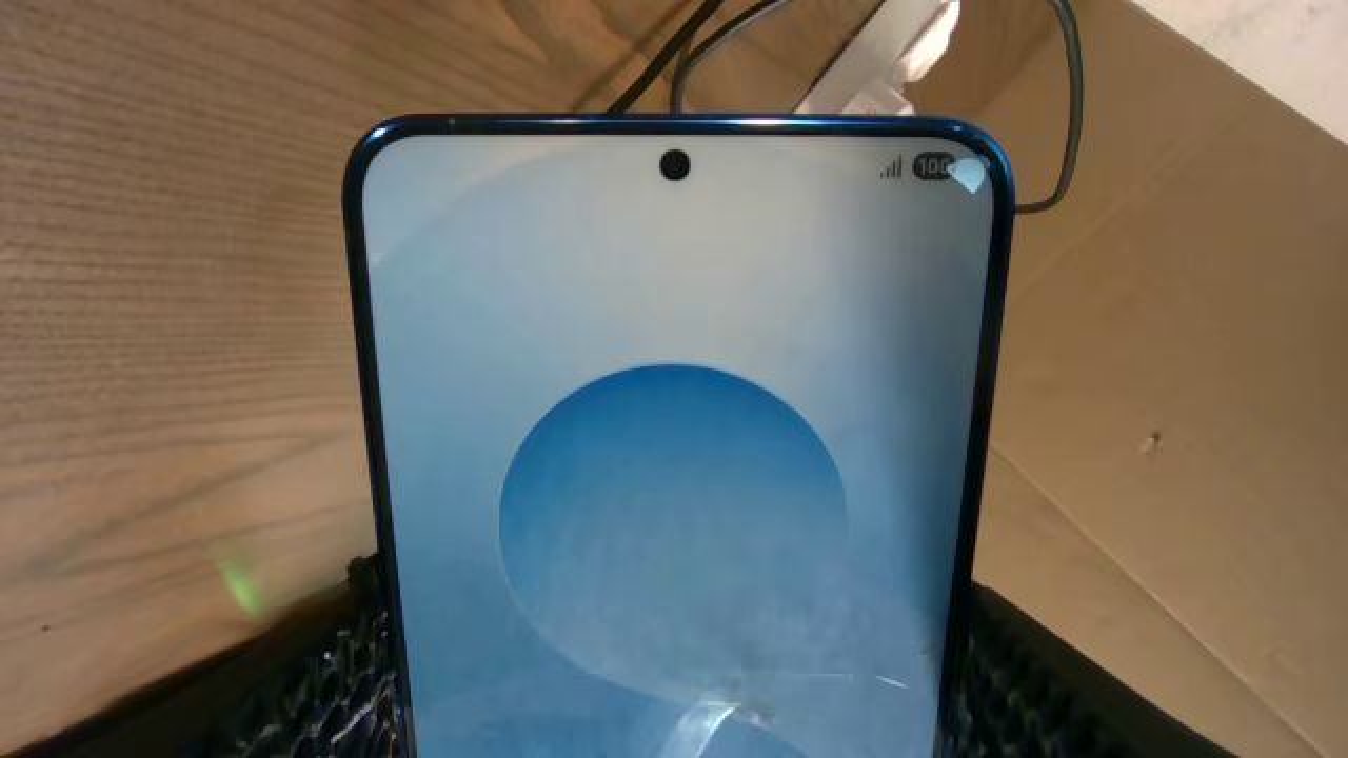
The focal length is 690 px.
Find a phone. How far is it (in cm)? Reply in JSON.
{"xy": [677, 297], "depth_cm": 7.9}
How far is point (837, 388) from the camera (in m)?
0.081
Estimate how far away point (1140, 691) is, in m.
0.712
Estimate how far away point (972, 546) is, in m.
0.086
